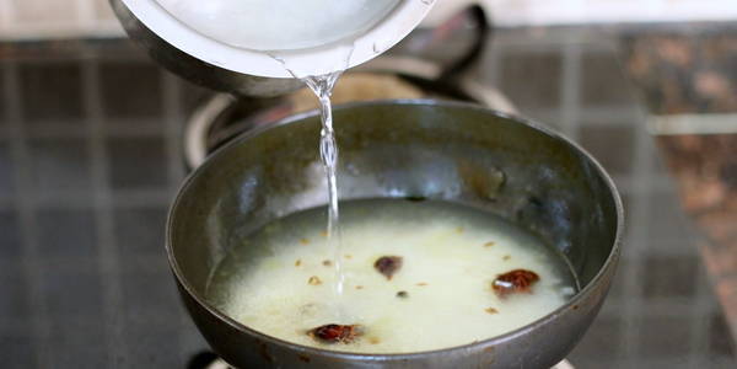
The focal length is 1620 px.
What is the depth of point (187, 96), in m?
1.159
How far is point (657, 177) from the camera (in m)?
1.036
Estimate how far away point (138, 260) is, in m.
0.972
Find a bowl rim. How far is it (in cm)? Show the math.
Position in the image: (423, 353)
Edge pixels: (165, 242), (622, 231)
Apparent size = √((622 - 165)² + (242 - 231)²) = 457 px
Physical size ≈ 21.1 cm
Depth = focal length × physical size / apparent size = 1620 × 21.1 / 457 = 74.8 cm
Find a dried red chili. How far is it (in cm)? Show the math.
Position in the image: (335, 333)
Edge pixels: (307, 333), (360, 332)
Apparent size = √((360 - 307)² + (333 - 332)²) = 53 px
Physical size ≈ 2.6 cm
Depth = focal length × physical size / apparent size = 1620 × 2.6 / 53 = 79.5 cm
